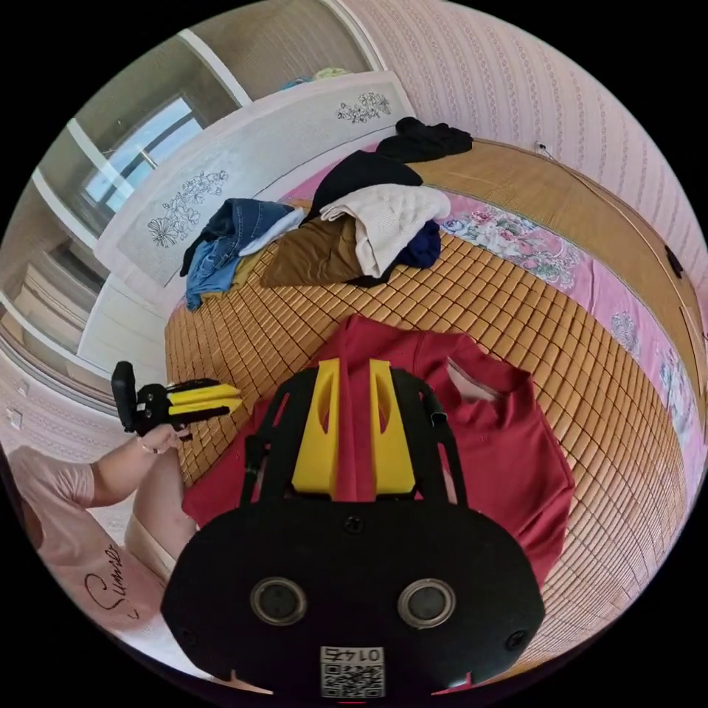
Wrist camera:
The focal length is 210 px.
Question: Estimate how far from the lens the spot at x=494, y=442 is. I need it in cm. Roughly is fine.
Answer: 21cm

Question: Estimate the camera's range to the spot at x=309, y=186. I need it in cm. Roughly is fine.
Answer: 71cm

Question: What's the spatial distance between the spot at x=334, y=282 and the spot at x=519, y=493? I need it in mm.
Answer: 452mm

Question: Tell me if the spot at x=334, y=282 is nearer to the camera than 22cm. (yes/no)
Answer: no

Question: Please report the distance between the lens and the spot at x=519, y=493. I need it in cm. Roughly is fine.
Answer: 17cm

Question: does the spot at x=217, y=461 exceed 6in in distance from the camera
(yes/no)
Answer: yes

